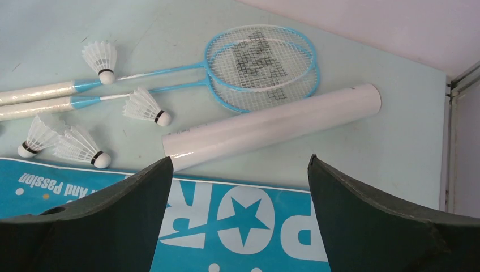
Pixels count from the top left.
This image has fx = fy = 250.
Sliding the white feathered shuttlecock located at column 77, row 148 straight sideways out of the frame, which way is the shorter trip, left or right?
Left.
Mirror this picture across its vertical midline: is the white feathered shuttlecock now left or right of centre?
Right.
